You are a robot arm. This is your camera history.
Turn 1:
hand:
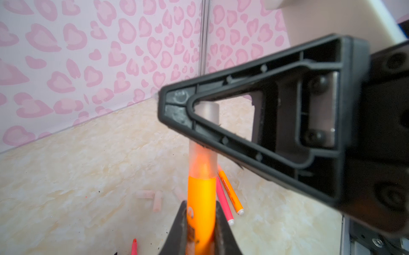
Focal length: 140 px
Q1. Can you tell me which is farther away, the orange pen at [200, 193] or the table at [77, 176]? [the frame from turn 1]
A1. table

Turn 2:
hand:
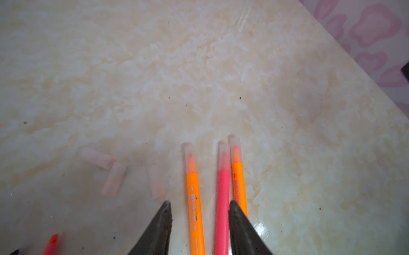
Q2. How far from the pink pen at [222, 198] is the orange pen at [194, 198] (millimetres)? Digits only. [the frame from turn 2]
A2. 36

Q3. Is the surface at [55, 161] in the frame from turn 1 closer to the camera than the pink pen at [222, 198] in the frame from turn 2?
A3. No.

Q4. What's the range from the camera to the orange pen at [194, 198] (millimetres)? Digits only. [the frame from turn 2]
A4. 176

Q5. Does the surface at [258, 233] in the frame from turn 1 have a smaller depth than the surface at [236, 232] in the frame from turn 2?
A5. No.

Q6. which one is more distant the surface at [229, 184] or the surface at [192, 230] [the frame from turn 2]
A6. surface at [229, 184]

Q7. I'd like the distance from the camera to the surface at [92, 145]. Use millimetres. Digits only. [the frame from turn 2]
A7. 188

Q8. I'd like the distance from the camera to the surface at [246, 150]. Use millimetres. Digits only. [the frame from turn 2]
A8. 225

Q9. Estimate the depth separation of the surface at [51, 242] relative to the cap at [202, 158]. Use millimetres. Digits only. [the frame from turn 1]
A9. 173

